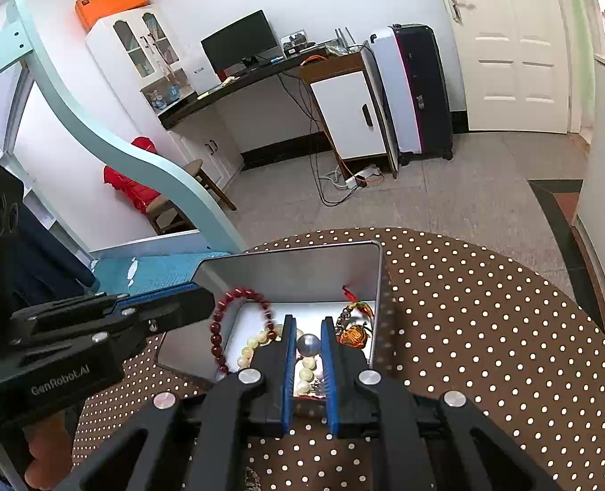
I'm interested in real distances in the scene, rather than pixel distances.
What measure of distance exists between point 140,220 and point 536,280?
205.6 centimetres

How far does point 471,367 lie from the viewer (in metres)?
0.143

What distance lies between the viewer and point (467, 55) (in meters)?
1.165

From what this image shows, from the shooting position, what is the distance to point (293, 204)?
1670mm

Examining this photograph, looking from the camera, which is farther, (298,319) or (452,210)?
(452,210)

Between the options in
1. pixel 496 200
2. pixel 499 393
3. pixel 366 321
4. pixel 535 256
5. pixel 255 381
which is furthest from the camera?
pixel 496 200

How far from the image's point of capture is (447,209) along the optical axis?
117.4cm

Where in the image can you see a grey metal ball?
[310, 344]

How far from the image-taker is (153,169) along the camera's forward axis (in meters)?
0.618

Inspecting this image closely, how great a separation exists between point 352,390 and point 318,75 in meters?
1.369

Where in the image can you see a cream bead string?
[258,342]

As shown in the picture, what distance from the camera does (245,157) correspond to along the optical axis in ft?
7.879

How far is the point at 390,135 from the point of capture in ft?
4.516

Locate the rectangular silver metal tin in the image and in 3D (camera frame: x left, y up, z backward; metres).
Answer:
(307, 273), at (-0.004, -0.020, -0.197)

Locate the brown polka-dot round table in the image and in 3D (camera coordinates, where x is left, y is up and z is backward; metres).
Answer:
(487,344), at (-0.125, -0.066, -0.148)

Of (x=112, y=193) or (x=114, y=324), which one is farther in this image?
(x=112, y=193)

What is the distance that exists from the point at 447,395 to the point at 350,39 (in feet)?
6.409

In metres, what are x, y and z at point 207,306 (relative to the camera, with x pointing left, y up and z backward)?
(0.052, -0.033, -0.142)

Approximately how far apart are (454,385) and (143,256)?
1.177m

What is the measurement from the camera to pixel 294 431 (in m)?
0.160

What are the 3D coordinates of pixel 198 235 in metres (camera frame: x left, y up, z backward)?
(0.320, 0.031, -0.808)
